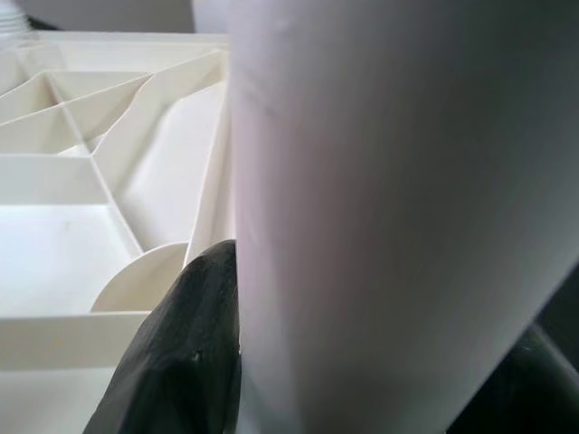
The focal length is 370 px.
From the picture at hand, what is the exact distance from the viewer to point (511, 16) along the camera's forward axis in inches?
1.68

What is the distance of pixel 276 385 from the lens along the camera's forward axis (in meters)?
0.062

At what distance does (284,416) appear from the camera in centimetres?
6.2

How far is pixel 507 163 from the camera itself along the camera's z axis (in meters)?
0.051

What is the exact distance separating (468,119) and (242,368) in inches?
2.12

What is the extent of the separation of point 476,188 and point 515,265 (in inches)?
0.64

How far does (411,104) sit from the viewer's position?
0.049m

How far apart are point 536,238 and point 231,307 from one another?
0.050 metres

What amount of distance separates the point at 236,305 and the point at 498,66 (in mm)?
53

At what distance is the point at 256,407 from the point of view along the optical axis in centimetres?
6.4

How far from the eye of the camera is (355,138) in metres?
0.052

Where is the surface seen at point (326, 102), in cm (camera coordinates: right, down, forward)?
(0.5, -1.4, 4.7)

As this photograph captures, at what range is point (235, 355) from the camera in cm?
6.4

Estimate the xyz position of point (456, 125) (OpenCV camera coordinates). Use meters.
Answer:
(0.022, -0.012, 0.049)

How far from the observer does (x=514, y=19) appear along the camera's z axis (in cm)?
4.3

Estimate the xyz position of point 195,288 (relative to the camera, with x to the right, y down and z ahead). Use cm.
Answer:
(-1.6, 1.3, 6.4)

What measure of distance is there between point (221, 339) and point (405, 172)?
3.9 cm
